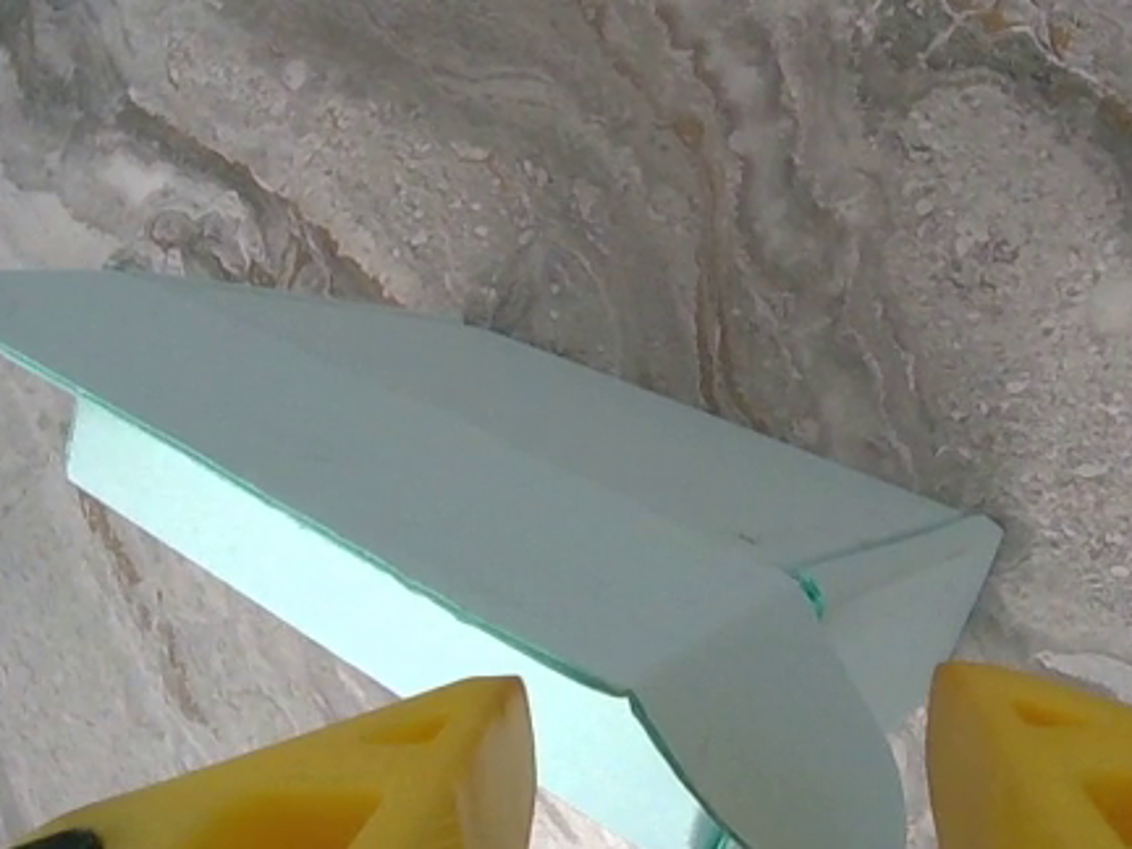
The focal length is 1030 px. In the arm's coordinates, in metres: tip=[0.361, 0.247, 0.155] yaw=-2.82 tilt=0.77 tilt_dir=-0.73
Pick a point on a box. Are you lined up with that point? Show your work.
Box: pixel (454, 462)
Going straight down, the gripper lands at: (771, 704)
Offset right in the picture ≈ -0.050 m
Offset up in the picture ≈ 0.027 m
Picture right, in the arm's axes = (cos(yaw), sin(yaw)) = (cos(-2.82), sin(-2.82)) = (-0.949, -0.316)
Picture up, in the arm's axes = (-sin(yaw), cos(yaw)) = (0.316, -0.949)
Move = offset right * picture right + offset up * picture up = -0.050 * (-0.949, -0.316) + 0.027 * (0.316, -0.949) = (0.056, -0.010) m
Target = tip + move = (0.361, 0.247) + (0.056, -0.010) = (0.417, 0.237) m
Distance to move = sqrt(0.056^2 + (-0.010)^2) = 0.057 m
Lined up (within 0.02 m)? 0.057 >= 0.02, so no
